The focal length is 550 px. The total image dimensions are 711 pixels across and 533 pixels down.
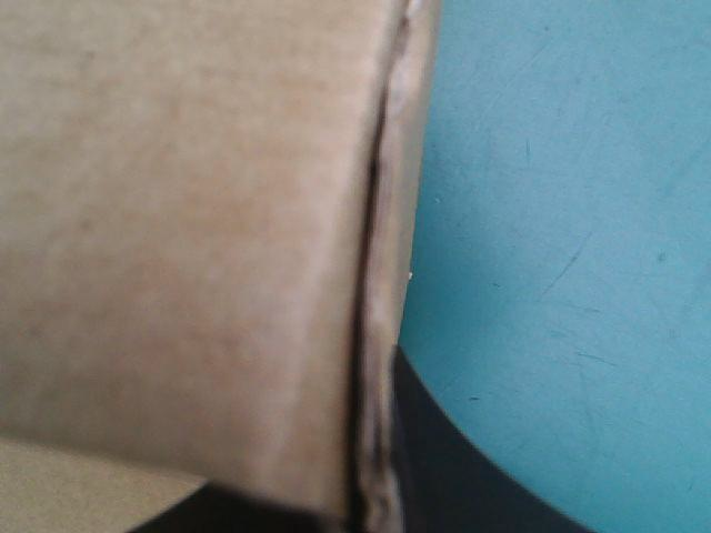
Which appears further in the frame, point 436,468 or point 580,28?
point 580,28

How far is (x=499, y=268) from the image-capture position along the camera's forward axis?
0.851 feet

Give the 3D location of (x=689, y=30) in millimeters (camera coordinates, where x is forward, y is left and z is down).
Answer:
(244, -148, -93)

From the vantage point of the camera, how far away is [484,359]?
0.262 meters

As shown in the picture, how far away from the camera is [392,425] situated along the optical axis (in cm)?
8.7

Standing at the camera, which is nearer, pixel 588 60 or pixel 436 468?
pixel 436 468

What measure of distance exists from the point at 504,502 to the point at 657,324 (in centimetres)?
21.9

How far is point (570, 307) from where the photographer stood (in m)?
0.255

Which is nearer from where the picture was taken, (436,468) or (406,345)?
(436,468)

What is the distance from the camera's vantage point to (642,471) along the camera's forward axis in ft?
0.831

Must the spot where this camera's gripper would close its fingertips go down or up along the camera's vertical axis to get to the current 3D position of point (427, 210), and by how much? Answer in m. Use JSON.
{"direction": "up", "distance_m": 0.047}

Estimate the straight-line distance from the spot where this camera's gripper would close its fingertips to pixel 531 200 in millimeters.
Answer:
165

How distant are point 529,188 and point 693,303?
0.088 m

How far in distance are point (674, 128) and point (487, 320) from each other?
0.119m

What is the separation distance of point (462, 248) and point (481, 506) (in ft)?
0.663

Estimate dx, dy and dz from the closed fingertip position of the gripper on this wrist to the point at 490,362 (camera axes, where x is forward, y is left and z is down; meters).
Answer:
(0.139, -0.063, 0.026)

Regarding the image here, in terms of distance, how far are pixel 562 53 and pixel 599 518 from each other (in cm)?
21.5

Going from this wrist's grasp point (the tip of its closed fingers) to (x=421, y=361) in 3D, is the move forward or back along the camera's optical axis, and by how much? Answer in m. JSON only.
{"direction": "forward", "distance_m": 0.144}

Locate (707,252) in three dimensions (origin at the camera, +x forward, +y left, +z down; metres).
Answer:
(0.245, -0.156, 0.005)

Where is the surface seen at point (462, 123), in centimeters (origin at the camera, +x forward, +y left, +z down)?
(26.0, -5.1, -5.5)

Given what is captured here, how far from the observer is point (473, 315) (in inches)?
10.31

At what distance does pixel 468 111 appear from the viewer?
259mm

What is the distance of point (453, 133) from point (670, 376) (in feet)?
0.484

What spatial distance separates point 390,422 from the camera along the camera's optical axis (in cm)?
8.8

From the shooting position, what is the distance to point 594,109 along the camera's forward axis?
0.251 metres
